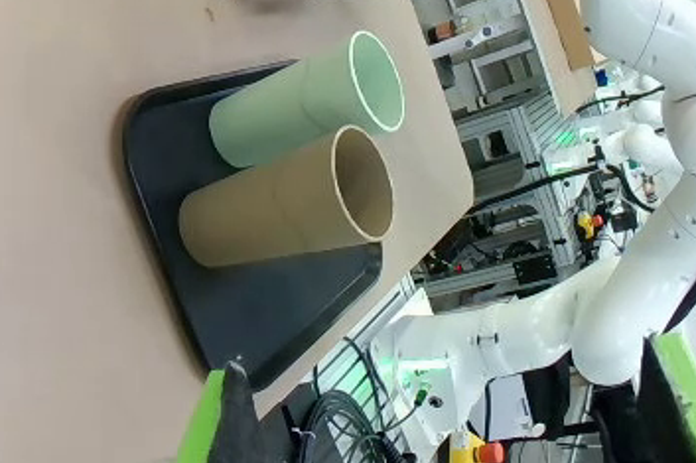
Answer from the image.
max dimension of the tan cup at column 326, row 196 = 7 in
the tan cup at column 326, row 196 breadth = 3 in
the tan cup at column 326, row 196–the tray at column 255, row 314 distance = 7 in
